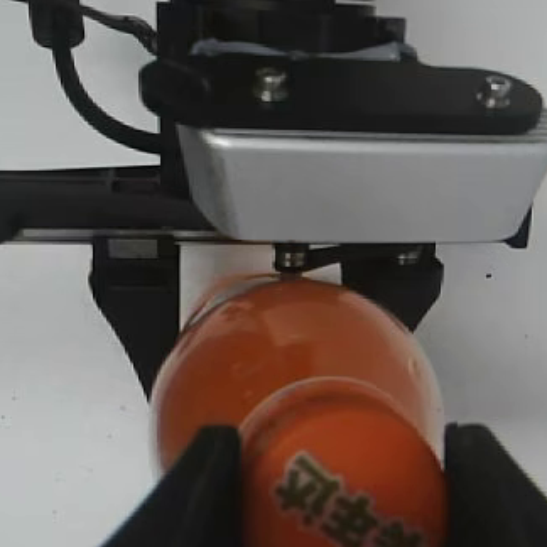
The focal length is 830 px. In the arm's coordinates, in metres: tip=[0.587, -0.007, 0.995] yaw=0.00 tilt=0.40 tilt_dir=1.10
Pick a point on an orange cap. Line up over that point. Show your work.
Orange cap: at (341, 522)
Where the gripper would land: (345, 492)
Gap right in the image ~ -0.004 m
Gap up in the image ~ 0.000 m
Image right, in the arm's axes = (cos(yaw), sin(yaw)) = (cos(0.00), sin(0.00)) = (1.000, 0.000)
Image up, in the arm's axes = (-sin(yaw), cos(yaw)) = (0.000, 1.000)
Move = gap right * image right + gap up * image up = -0.004 * (1.000, 0.000) + 0.000 * (0.000, 1.000) = (-0.004, 0.000) m
New position = tip + move = (0.587, -0.007) + (-0.004, 0.000) = (0.583, -0.007) m
Length of the move = sqrt((-0.004)**2 + 0.000**2) = 0.004 m
Lined up already (within 0.02 m)? 0.004 < 0.02, so yes
